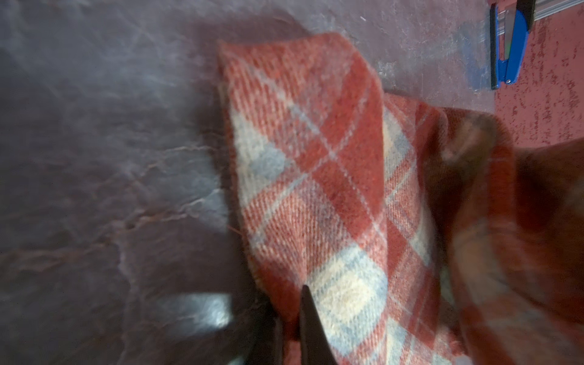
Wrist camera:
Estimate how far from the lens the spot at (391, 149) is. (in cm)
12.2 cm
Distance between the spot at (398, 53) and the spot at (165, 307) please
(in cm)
22.3 cm
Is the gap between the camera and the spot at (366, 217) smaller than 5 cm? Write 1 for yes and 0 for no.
0
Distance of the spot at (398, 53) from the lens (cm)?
17.5 cm
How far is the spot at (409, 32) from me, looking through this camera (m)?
0.189 m
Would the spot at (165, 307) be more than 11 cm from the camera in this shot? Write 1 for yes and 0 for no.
0
